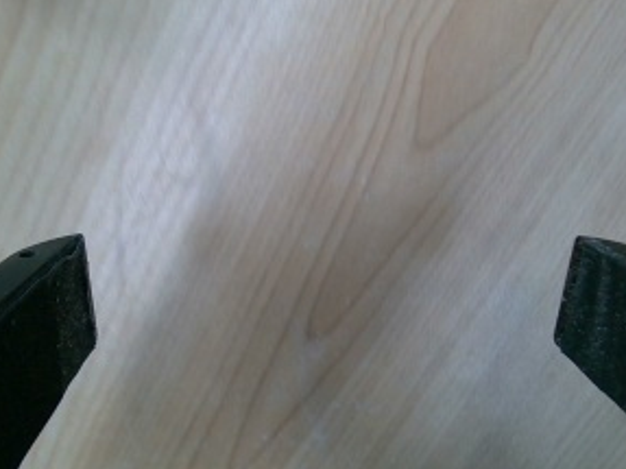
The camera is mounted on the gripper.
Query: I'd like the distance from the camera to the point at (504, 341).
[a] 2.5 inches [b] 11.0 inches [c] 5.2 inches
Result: c
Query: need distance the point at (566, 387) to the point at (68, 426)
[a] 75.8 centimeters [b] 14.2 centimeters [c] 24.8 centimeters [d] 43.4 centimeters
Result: b
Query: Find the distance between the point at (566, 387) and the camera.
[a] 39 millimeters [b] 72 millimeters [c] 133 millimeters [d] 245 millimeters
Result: c
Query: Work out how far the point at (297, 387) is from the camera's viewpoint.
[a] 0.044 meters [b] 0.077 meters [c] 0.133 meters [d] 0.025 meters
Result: c
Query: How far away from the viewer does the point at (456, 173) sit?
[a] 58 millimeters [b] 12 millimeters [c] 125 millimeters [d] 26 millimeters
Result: c
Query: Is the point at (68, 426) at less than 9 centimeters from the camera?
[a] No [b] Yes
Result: a
